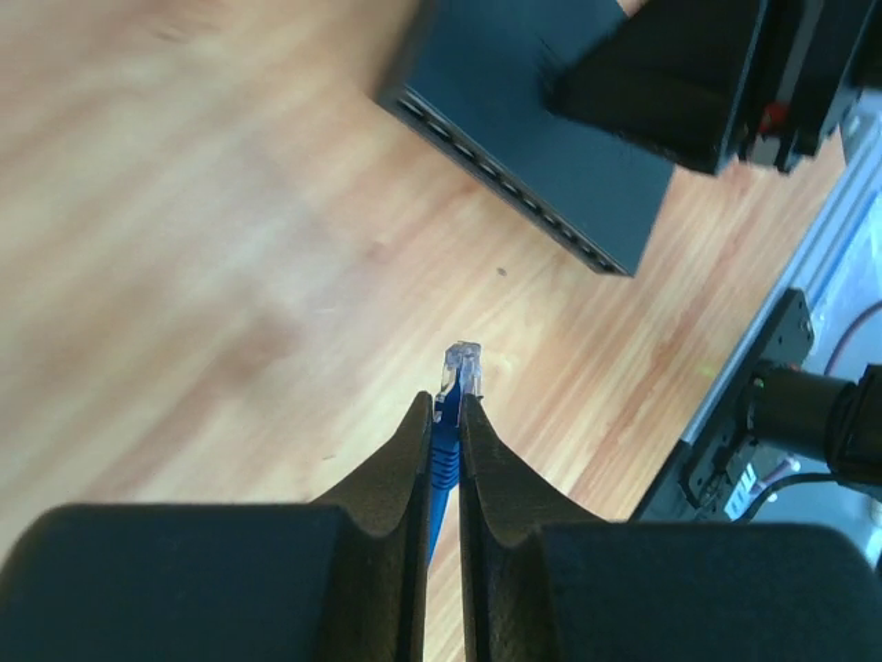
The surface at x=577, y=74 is 5 cm above the table.
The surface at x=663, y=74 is 8 cm above the table.
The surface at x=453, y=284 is 0 cm above the table.
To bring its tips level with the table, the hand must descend 8 cm.
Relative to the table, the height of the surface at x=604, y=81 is 6 cm.
